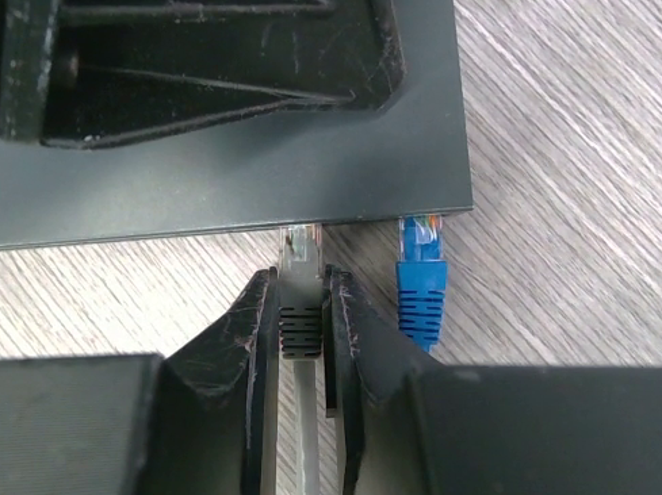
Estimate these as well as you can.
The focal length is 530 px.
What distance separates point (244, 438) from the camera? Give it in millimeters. 65 millimetres
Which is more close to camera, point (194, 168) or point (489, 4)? point (194, 168)
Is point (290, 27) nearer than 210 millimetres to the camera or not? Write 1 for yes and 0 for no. 1
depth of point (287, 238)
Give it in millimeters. 138 millimetres
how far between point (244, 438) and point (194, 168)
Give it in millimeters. 86 millimetres
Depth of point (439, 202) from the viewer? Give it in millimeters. 133 millimetres
